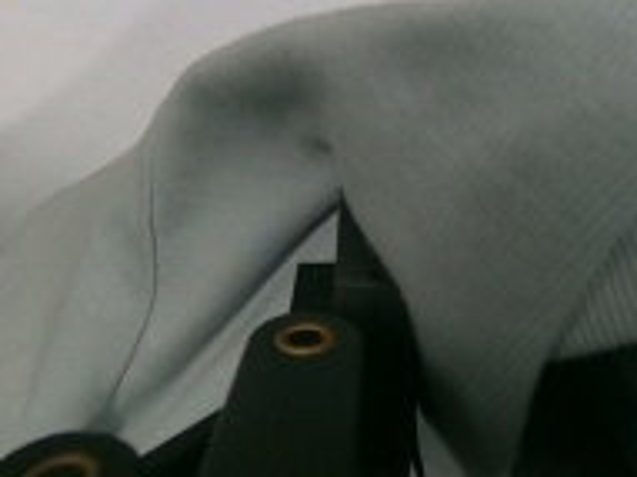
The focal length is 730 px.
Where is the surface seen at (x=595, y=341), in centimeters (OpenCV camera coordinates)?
(2.8, 1.1, 7.4)

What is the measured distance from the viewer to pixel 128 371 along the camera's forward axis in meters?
0.171

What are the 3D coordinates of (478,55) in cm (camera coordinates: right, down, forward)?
(1.7, -2.0, 7.5)

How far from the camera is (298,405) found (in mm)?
66

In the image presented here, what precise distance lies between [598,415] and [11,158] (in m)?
0.352

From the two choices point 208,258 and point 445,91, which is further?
point 208,258

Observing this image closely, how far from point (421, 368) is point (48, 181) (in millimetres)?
316

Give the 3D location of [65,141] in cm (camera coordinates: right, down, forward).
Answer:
(-12.5, -4.8, 36.3)

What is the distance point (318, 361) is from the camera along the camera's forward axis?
0.236 ft

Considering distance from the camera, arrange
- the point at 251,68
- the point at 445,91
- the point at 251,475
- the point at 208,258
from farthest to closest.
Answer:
the point at 208,258 > the point at 251,68 > the point at 445,91 > the point at 251,475

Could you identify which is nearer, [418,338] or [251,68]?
[418,338]

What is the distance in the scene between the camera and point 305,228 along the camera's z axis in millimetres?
146

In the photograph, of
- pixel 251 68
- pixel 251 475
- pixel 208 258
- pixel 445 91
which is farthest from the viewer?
pixel 208 258

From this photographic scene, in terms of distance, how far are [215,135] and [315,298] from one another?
5.6 cm

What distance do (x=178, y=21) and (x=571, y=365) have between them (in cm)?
32.1

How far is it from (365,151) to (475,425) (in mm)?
34

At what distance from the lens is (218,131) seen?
137mm

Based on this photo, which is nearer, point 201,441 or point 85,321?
point 201,441

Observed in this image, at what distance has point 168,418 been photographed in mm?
176

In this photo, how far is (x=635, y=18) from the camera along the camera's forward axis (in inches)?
2.59

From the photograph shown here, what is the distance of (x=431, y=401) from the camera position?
8.6 cm

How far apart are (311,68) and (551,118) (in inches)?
1.48

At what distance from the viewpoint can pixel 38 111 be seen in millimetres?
366
